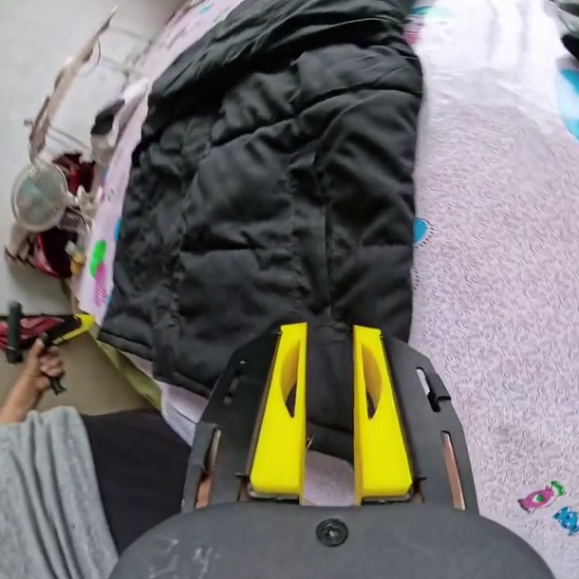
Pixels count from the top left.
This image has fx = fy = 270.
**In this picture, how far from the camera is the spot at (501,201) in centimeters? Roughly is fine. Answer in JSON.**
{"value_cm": 31}

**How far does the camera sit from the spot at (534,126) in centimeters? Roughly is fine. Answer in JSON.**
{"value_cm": 28}

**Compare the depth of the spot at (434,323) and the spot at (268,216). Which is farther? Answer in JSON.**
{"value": "spot at (268,216)"}

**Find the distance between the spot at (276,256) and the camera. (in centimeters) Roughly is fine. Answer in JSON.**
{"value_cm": 47}

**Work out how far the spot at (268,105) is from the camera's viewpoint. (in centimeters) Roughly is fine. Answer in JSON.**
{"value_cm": 50}

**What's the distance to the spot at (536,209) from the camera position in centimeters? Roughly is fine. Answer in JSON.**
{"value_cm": 28}

